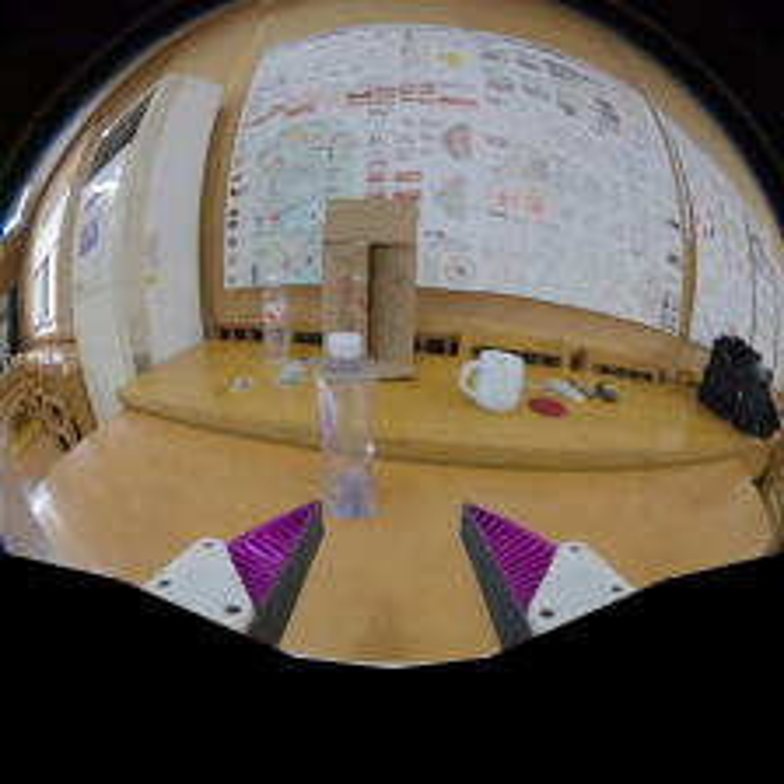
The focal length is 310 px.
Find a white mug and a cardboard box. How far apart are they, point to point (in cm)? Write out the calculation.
White mug: at (498, 372), depth ≈ 52.2 cm
Cardboard box: at (369, 264), depth ≈ 67.4 cm
Difference across the image ≈ 35.9 cm
Depth difference = 67.4 − 52.2 = 15.2 cm
Distance = √(difference across the image² + depth difference²) = √(35.9² + 15.2²) = 39.0 cm
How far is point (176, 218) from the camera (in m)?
0.669
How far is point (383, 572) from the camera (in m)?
0.298
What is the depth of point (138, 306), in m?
0.608
